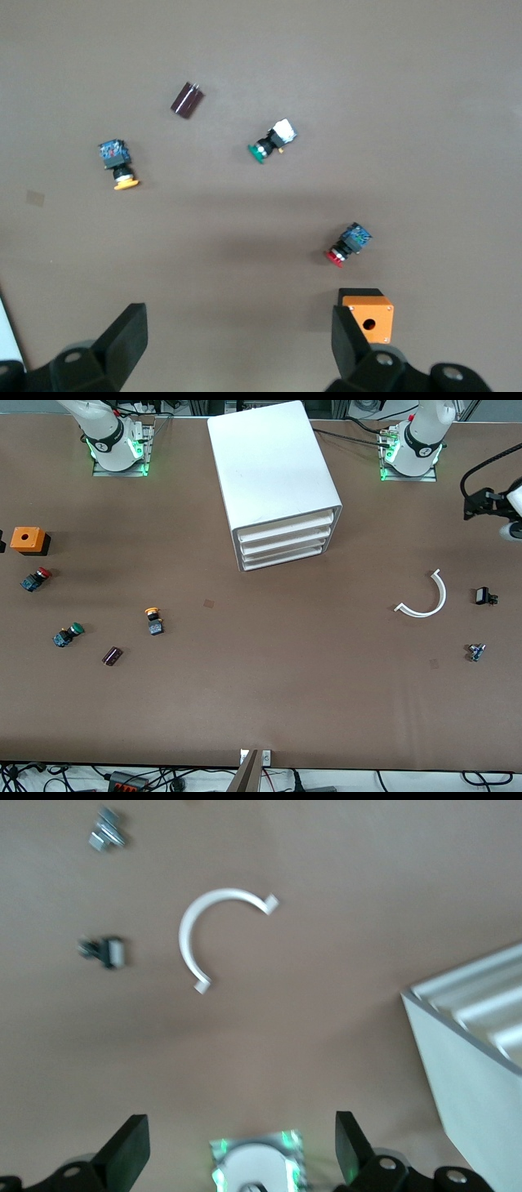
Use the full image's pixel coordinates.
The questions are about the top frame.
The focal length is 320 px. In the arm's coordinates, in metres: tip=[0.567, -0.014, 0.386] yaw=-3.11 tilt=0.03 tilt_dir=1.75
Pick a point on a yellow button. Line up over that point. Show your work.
Yellow button: pixel (118, 163)
Where the gripper would land: (253, 199)
Offset right in the picture ≈ -0.217 m
Offset up in the picture ≈ 0.065 m
Picture right, in the arm's axes = (cos(yaw), sin(yaw)) = (cos(-3.11), sin(-3.11)) = (-1.000, -0.032)
Picture up, in the arm's axes = (-sin(yaw), cos(yaw)) = (0.032, -1.000)
Move = offset right × picture right + offset up × picture up = -0.217 × (-1.000, -0.032) + 0.065 × (0.032, -1.000) = (0.219, -0.058) m
New position = tip + move = (0.567, -0.014) + (0.219, -0.058) = (0.786, -0.072) m
Distance to move = √(0.219² + (-0.058)²) = 0.227 m
Already lined up (within 0.02 m)? 0.227 ≥ 0.02, so no
